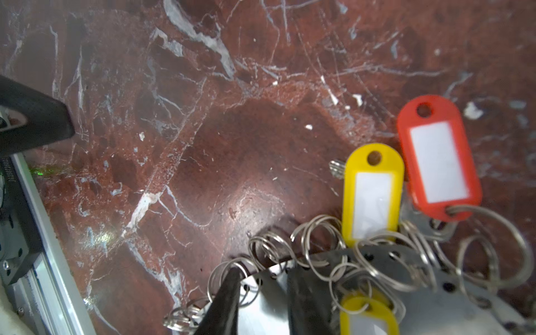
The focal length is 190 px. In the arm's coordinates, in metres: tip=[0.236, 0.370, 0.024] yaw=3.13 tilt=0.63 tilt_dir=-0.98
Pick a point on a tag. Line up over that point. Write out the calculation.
Tag: at (375, 164)
Spot straight below the gripper: (267, 265)
Gap right in the picture ≈ 0.052 m
Gap up in the picture ≈ 0.052 m
Picture right, in the arm's axes = (cos(yaw), sin(yaw)) = (cos(3.13), sin(3.13)) = (-1.000, 0.012)
Picture up, in the arm's axes = (-sin(yaw), cos(yaw)) = (-0.012, -1.000)
Move = gap right × picture right + gap up × picture up = 0.052 × (-1.000, 0.012) + 0.052 × (-0.012, -1.000) = (-0.053, -0.051) m
New position = tip + move = (0.236, 0.370) + (-0.053, -0.051) = (0.183, 0.319) m
Distance to move = √((-0.053)² + (-0.051)²) = 0.074 m
Already lined up (within 0.02 m)? 0.074 ≥ 0.02, so no
